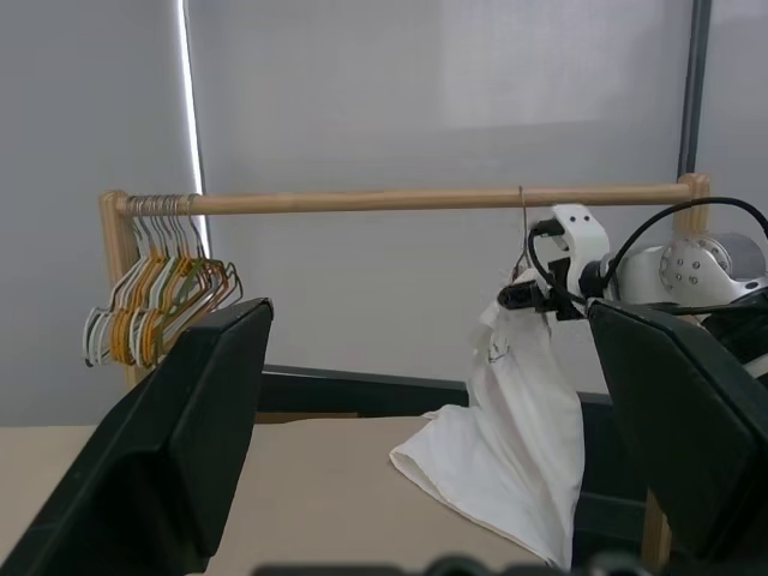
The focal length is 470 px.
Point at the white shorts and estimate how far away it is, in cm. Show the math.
Location: (521, 396)
Opposite edges: (472, 520), (566, 377)
Size in pixels = sqrt((566 - 472)^2 + (520 - 377)^2) = 171 px
True size ≈ 18.3 cm
Depth = focal length * true size / size in pixels = 470 * 18.3 / 171 = 50.3 cm
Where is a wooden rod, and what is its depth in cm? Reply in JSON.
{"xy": [396, 198], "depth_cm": 66.1}
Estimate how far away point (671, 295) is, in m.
0.35
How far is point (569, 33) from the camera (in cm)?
98.3
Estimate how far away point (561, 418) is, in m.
0.51
